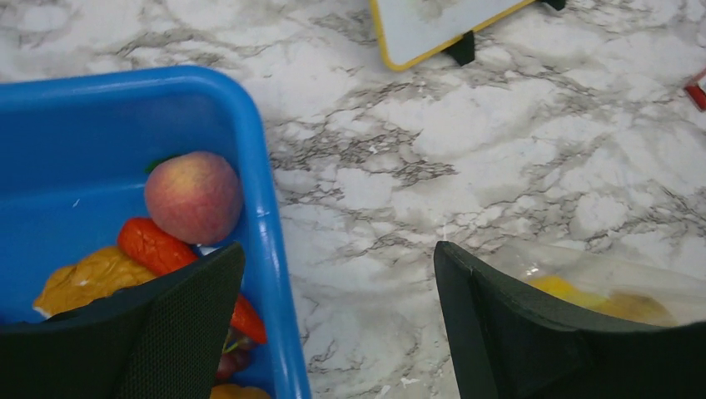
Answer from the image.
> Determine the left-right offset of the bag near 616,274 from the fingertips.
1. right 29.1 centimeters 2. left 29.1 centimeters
1.
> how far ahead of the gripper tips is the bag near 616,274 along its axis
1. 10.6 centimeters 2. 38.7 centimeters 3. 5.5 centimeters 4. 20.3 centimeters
1.
